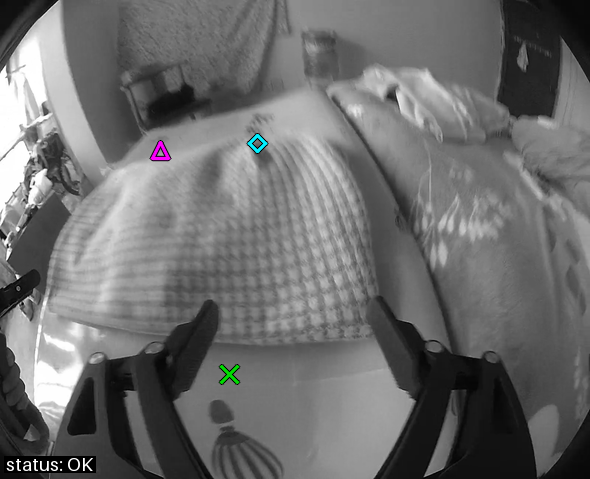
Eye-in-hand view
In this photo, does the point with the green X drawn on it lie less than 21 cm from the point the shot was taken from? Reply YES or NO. YES
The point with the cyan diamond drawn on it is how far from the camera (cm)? 28.3
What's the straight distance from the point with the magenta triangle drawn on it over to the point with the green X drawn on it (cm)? 53.2
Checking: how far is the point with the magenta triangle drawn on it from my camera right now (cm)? 46.4
